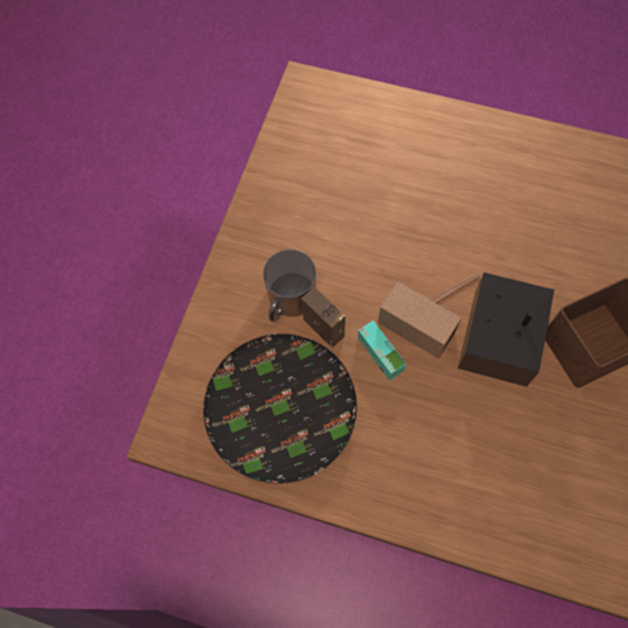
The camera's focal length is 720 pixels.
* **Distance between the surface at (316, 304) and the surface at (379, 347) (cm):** 11.9
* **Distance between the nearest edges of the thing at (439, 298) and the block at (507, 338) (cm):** 1.7
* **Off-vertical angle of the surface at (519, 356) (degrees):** 90
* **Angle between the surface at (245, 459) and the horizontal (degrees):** 21
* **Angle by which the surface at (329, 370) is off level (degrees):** 24
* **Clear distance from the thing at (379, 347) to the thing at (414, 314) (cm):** 1.4
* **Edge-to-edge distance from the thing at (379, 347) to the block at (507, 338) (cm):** 8.3
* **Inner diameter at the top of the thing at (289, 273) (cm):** 7.9
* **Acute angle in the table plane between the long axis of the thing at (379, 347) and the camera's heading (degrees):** 30
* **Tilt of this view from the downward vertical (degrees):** 23
